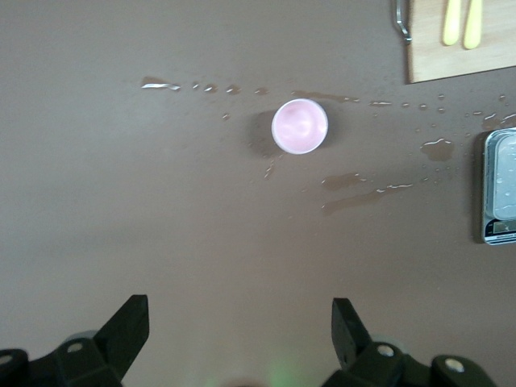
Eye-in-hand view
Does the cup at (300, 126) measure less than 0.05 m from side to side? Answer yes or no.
No
